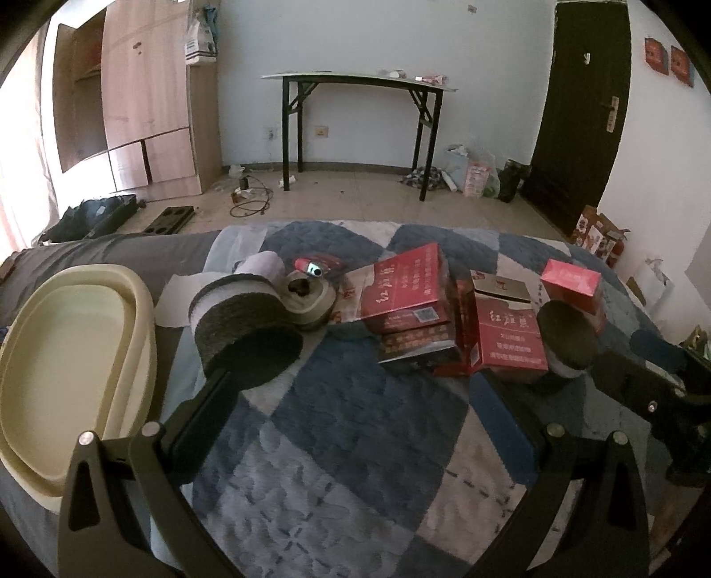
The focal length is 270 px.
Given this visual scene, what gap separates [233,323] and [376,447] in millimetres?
116

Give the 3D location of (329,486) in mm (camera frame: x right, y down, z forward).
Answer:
(-14, 120, 134)

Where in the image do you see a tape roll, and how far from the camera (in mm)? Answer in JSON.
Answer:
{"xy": [307, 303], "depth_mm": 199}

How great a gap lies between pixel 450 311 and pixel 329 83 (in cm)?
187.1

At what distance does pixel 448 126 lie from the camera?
5.327 ft

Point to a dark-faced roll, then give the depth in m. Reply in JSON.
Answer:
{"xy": [249, 334], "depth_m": 0.137}

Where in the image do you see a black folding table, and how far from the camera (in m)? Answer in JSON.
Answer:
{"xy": [356, 80], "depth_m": 1.246}

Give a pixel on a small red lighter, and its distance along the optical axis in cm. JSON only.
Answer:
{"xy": [311, 267], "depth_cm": 19.8}

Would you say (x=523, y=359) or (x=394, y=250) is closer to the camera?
(x=523, y=359)

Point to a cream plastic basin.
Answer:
[67, 378]

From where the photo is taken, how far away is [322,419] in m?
0.17

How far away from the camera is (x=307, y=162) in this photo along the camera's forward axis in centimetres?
181.9

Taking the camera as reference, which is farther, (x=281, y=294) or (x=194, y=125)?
(x=194, y=125)

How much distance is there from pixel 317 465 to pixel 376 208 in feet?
4.71

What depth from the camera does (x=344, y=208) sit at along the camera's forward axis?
4.693 feet

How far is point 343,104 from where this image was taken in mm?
1541

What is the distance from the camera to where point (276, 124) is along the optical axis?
159.4 cm

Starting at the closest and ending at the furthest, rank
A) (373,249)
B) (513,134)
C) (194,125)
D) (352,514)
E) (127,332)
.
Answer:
(352,514), (127,332), (373,249), (194,125), (513,134)

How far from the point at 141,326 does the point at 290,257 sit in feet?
0.54

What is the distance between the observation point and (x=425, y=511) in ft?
0.40

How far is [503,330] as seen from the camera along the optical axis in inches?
6.61

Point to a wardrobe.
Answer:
(147, 111)

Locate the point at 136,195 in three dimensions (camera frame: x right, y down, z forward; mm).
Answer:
(-1385, -594, 1271)
